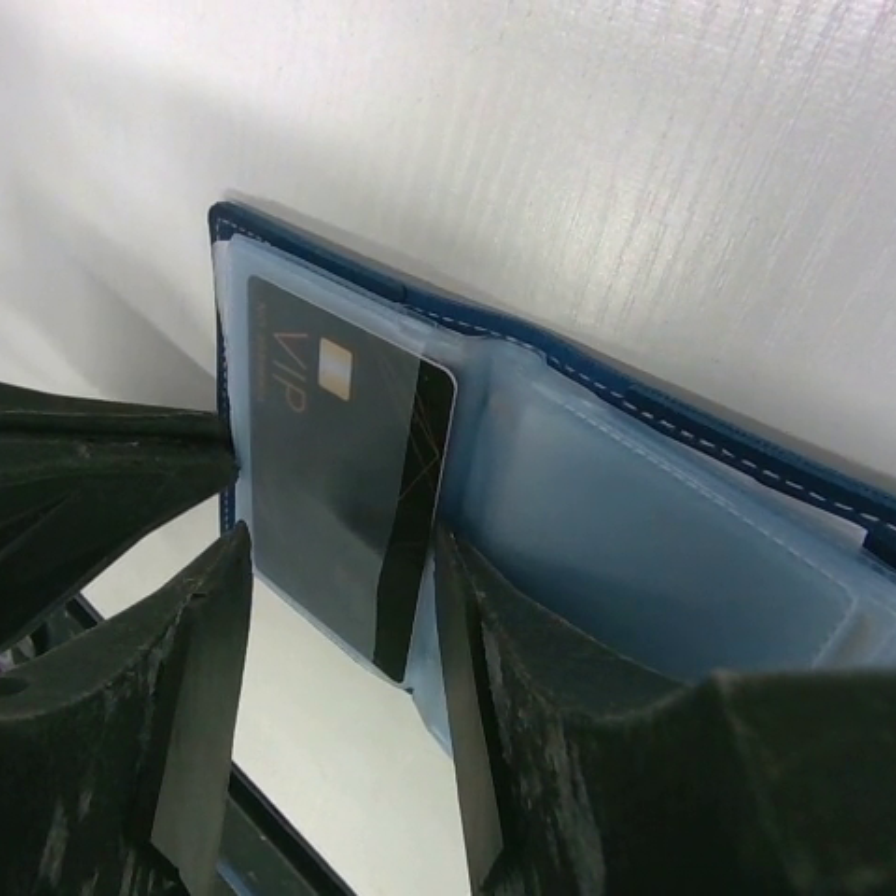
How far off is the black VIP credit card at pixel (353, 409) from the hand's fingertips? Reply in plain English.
My estimate: 2.8 cm.
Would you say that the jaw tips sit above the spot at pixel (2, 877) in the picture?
Yes.
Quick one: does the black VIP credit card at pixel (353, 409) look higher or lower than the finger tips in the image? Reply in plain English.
The black VIP credit card at pixel (353, 409) is higher in the image.
